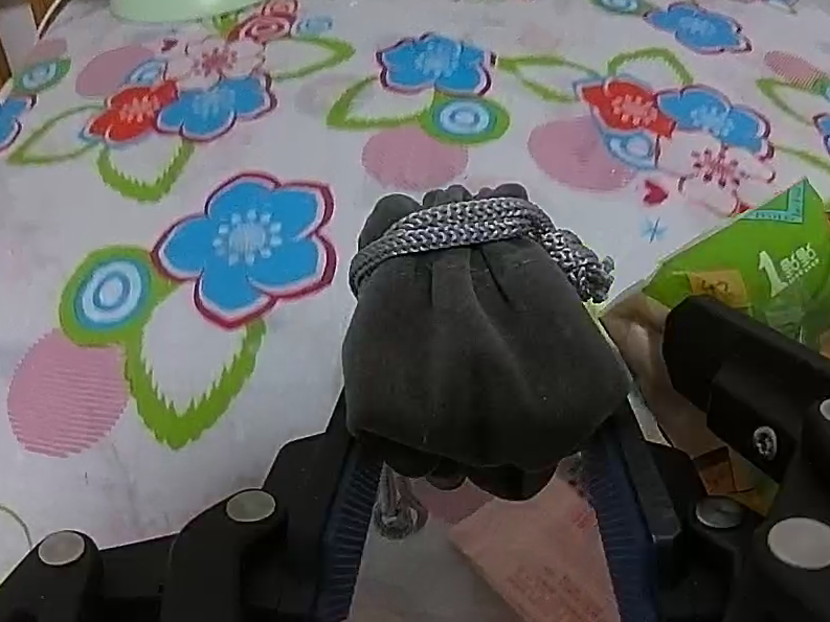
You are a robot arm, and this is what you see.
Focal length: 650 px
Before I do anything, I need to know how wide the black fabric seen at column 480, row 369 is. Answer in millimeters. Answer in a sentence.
A gripper closing on the black fabric seen at column 480, row 369 needs an opening of about 45 mm.
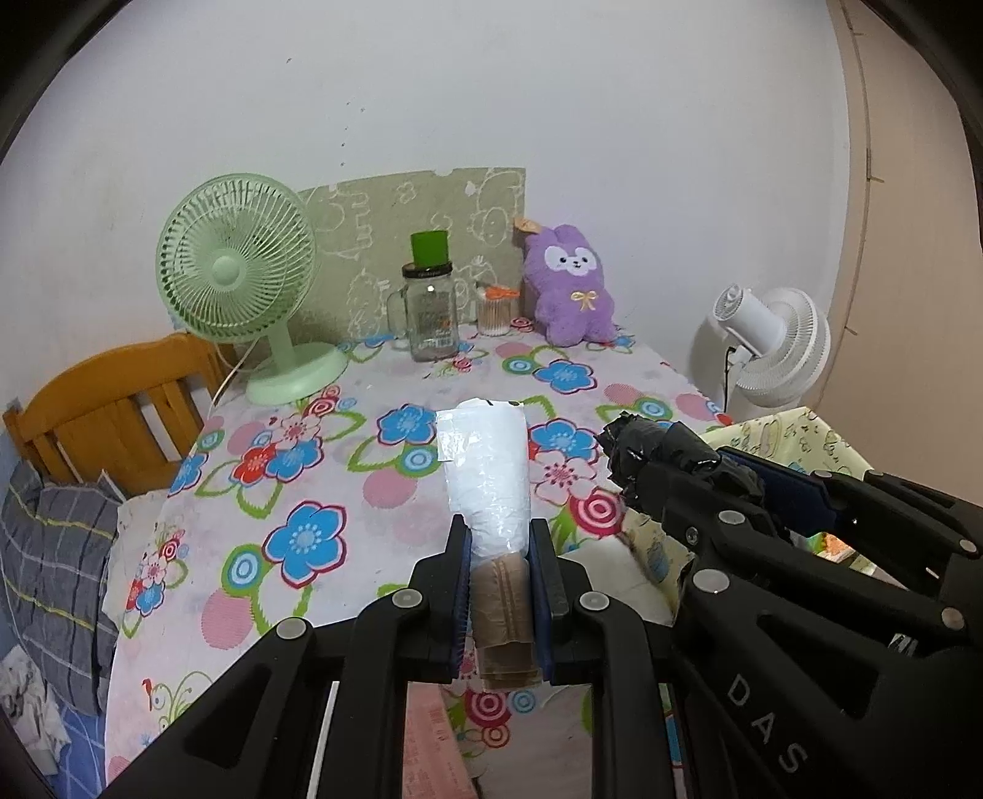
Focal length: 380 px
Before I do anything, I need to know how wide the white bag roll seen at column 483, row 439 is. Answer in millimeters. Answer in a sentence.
A gripper closing on the white bag roll seen at column 483, row 439 needs an opening of about 25 mm.
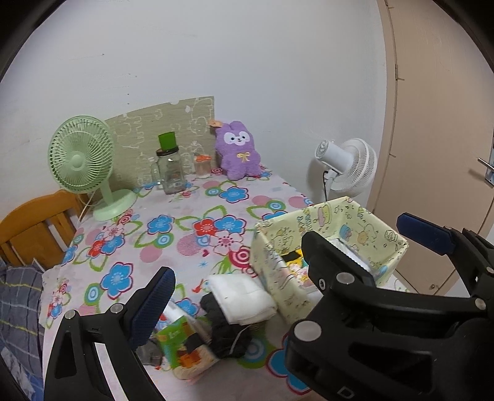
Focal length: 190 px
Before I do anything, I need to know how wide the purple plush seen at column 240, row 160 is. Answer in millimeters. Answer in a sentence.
A gripper closing on the purple plush seen at column 240, row 160 needs an opening of about 118 mm.
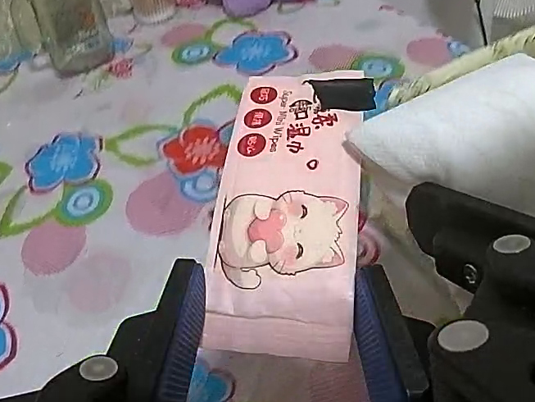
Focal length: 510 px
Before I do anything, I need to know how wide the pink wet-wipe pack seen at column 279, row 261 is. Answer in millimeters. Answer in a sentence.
A gripper closing on the pink wet-wipe pack seen at column 279, row 261 needs an opening of about 40 mm.
